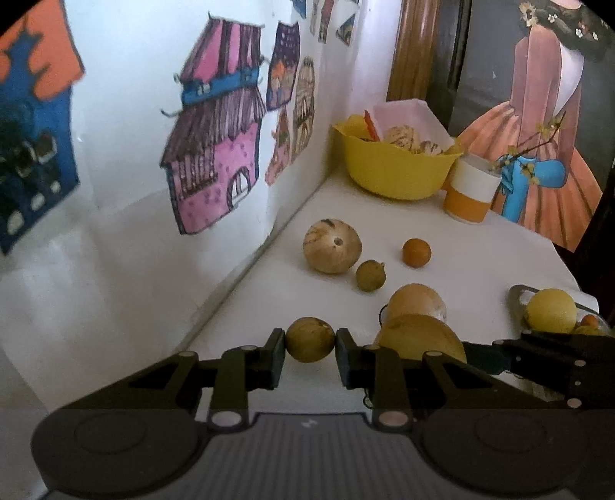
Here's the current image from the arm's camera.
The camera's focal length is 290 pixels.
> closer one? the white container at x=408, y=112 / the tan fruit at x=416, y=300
the tan fruit
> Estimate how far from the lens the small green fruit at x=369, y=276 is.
23.9 cm
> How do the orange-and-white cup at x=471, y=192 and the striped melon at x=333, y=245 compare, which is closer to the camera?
the striped melon
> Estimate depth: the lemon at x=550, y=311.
19.7 cm
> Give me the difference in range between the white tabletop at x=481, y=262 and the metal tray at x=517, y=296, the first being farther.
6.9 cm
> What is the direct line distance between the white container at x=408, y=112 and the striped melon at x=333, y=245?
30.3 cm
